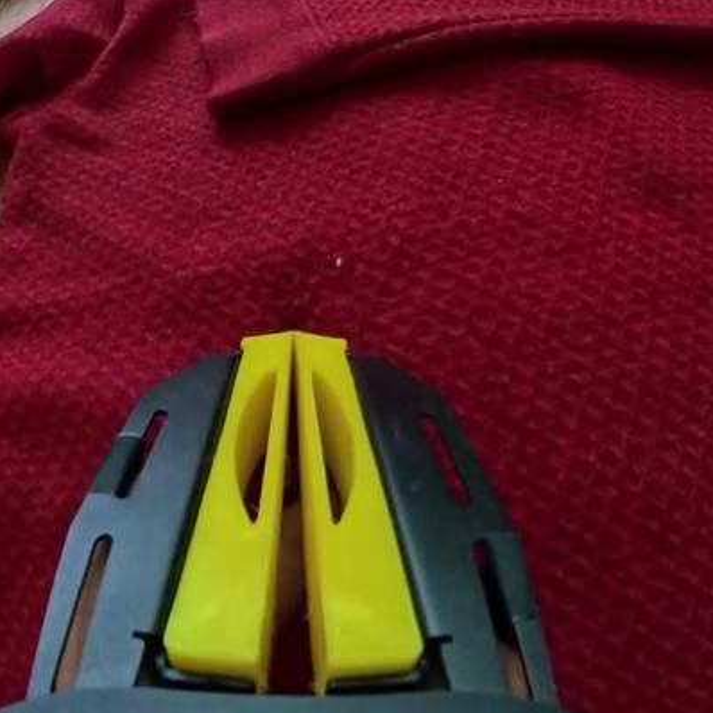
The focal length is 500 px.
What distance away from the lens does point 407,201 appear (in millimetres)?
174

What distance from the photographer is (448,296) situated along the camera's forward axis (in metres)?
0.158

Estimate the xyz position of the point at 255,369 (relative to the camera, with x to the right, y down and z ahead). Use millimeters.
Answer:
(-22, 3, 107)

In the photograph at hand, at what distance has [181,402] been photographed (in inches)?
3.78

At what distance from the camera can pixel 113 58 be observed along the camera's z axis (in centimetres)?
21.8

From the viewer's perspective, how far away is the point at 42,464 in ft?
0.494

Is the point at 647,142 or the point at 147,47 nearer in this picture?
the point at 647,142

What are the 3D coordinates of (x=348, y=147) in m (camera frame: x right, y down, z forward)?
(-0.002, -0.081, 0.187)

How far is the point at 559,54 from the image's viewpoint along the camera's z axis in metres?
0.191

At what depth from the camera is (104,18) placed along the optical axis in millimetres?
226

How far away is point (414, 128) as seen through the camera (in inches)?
7.35

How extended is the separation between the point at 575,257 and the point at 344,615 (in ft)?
0.446

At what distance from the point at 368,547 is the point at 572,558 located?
0.265 ft

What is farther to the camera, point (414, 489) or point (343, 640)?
point (414, 489)

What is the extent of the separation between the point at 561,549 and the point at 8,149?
1.070 feet

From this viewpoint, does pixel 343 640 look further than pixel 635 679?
No

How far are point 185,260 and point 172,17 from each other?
6.85 inches

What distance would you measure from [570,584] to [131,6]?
1.090ft

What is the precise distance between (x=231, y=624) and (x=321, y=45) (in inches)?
8.98

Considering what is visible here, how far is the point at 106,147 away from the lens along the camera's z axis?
20.5 centimetres

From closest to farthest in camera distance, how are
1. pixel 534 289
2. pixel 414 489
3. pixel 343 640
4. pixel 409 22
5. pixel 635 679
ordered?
1. pixel 343 640
2. pixel 414 489
3. pixel 635 679
4. pixel 534 289
5. pixel 409 22

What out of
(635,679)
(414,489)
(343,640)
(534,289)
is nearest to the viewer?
(343,640)

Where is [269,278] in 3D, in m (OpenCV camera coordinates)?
(-0.029, -0.027, 0.169)
